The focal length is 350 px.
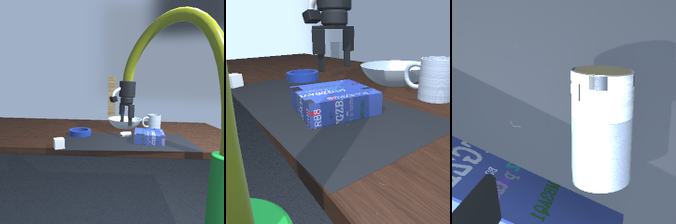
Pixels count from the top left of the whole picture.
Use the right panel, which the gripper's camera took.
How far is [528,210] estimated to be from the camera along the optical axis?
0.15 metres

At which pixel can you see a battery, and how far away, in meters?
[601, 127], 0.137 meters

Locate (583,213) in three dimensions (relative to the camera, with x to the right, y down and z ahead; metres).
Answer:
(0.009, 0.047, 0.163)

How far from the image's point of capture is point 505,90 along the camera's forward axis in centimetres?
16.9

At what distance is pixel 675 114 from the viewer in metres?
0.15

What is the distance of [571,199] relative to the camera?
16.9 centimetres

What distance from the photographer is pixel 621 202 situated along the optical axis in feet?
0.57

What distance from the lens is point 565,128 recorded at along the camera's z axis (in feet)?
0.55

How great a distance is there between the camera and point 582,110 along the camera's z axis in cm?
13.9

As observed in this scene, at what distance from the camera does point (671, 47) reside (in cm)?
14.7
